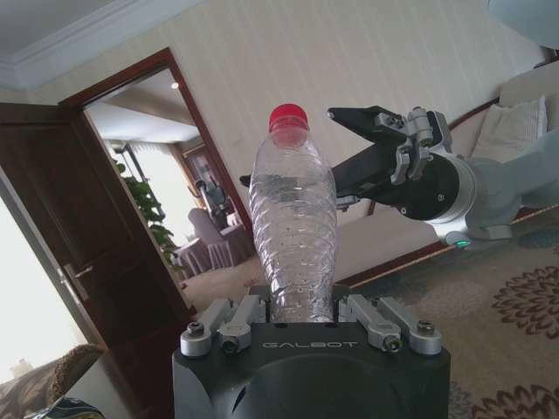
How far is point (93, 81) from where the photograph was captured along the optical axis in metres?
2.421

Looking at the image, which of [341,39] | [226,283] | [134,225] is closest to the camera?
[341,39]

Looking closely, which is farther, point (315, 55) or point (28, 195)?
point (315, 55)

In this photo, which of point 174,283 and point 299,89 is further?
point 174,283

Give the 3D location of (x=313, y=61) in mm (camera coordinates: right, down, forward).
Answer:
(219, -1029, 2321)

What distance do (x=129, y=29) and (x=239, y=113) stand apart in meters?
0.916

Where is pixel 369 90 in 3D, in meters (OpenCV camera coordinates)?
(0.601, -0.840, 2.339)

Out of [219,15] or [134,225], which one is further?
[134,225]

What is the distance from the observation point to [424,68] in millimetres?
2290

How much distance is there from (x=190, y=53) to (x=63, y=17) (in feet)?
2.638

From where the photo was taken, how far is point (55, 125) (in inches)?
88.32

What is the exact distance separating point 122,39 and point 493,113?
2.520 meters

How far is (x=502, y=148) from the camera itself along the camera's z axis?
82.81 inches

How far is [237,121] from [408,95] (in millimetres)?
1190

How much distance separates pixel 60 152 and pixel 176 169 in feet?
7.106

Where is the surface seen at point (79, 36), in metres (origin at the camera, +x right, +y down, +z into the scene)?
(-1.368, -1.209, 2.328)

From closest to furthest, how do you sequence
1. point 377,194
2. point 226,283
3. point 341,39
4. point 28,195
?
point 377,194 < point 28,195 < point 341,39 < point 226,283

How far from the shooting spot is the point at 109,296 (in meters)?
2.155

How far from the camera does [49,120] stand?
2210mm

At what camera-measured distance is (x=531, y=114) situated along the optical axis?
2.036 m

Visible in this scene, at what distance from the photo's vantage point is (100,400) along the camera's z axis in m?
0.582

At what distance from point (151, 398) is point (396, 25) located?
2.488 m

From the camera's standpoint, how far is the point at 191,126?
2723 mm
